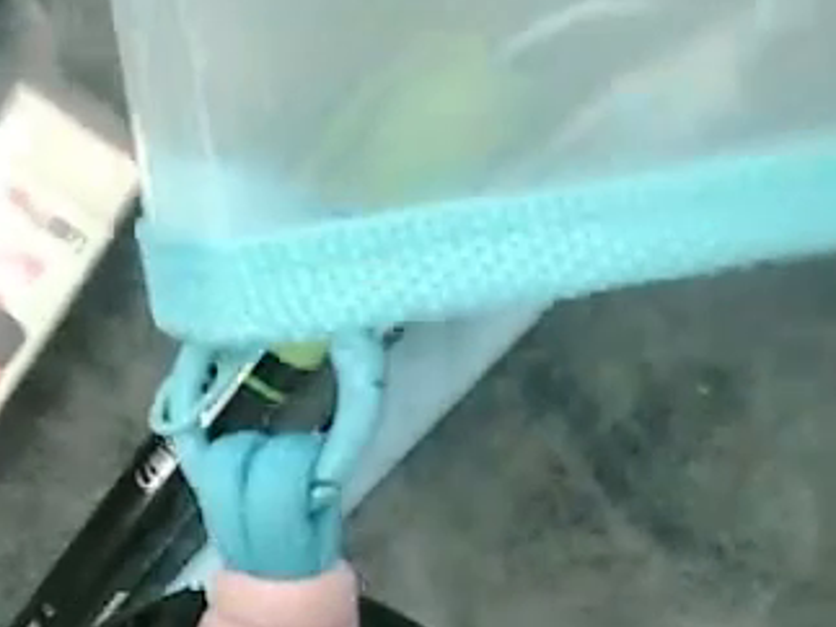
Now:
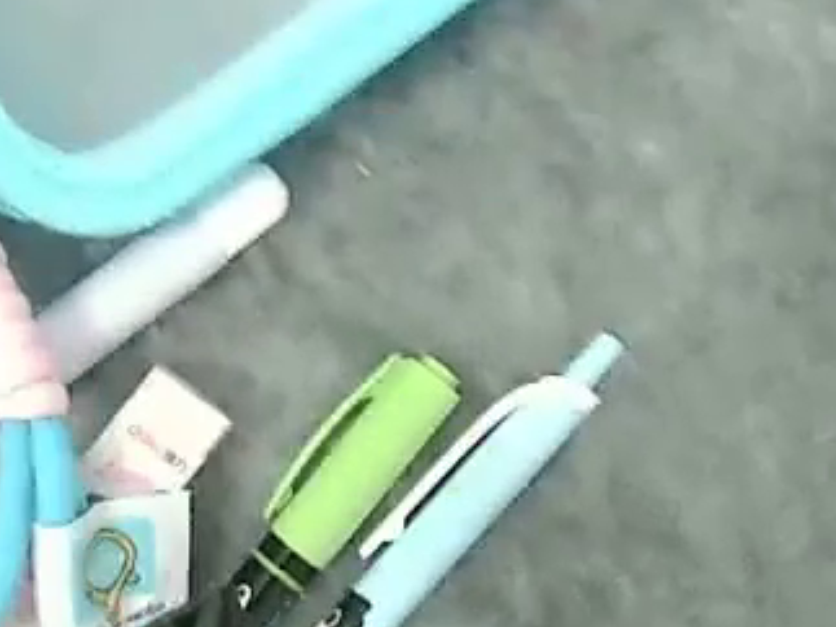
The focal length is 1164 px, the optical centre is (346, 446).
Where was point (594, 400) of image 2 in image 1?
[730, 104]
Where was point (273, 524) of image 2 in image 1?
hidden
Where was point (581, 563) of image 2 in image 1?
[693, 349]
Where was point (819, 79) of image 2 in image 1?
out of view
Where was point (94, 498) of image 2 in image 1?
moved
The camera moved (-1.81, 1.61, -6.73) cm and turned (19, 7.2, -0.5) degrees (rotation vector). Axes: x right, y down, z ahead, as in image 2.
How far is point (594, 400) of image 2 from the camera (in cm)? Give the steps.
Match in image 1: (730, 104)
Lens distortion: small
Corrected for the turn = (730, 104) rotated by (-19, -7.2, 0.5) degrees = (562, 507)
Shift in y = 507 - 400 = 107 px
Pixels from centre = 507 - 446 = 61 px
Depth = (focal length * move down - pixels from centre * move ahead) / shift = (1164 * 1.61 - 61 * (-6.73)) / 107 = (1874.04 - (-410.53)) / 107 = 2284.57 / 107 = 21.4 cm
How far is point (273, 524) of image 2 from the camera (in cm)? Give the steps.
Match in image 1: hidden, so can't triangulate
Depth ≈ 20.3 cm
